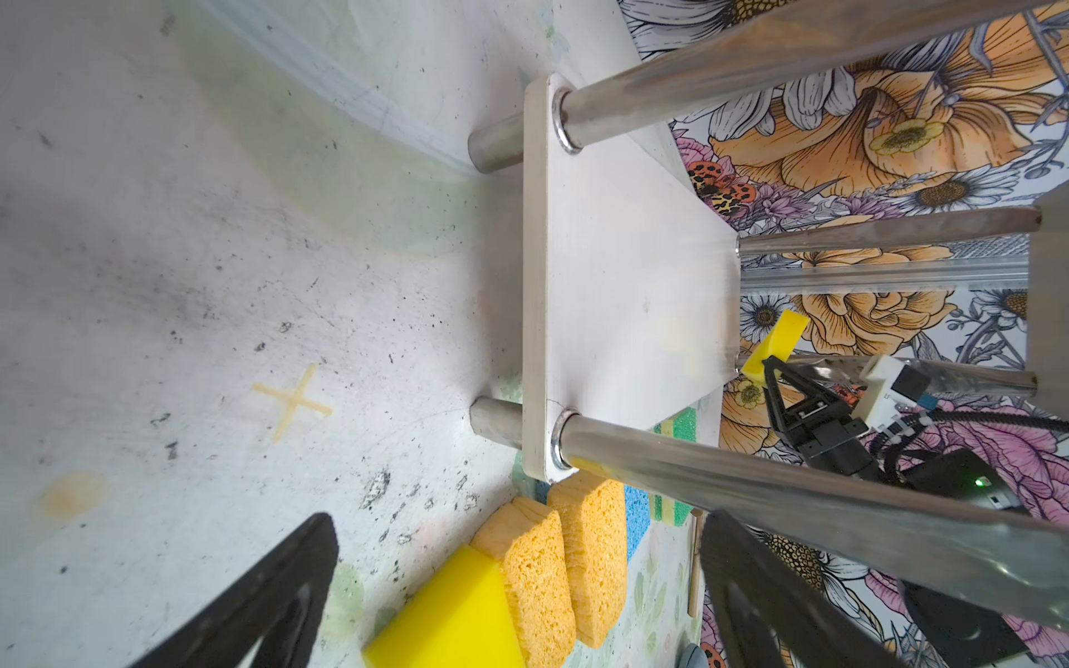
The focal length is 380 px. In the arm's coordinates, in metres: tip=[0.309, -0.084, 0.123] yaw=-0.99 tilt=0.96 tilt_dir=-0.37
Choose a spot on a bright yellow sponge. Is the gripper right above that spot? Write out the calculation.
Bright yellow sponge: at (451, 629)
Spot straight below the gripper: (323, 448)
Error right in the picture ≈ 0.053 m
Error up in the picture ≈ -0.093 m
Picture right, in the arm's axes = (cos(yaw), sin(yaw)) = (cos(-0.99), sin(-0.99)) = (0.549, -0.836)
Picture up, in the arm's axes = (-sin(yaw), cos(yaw)) = (0.836, 0.549)
Move = error right * picture right + error up * picture up = 0.053 * (0.549, -0.836) + (-0.093) * (0.836, 0.549) = (-0.049, -0.095) m
New position = tip + move = (0.309, -0.084) + (-0.049, -0.095) = (0.260, -0.179) m
Length of the move = sqrt((-0.049)^2 + (-0.095)^2) = 0.107 m
Lined up (within 0.02 m)? 0.107 >= 0.02, so no
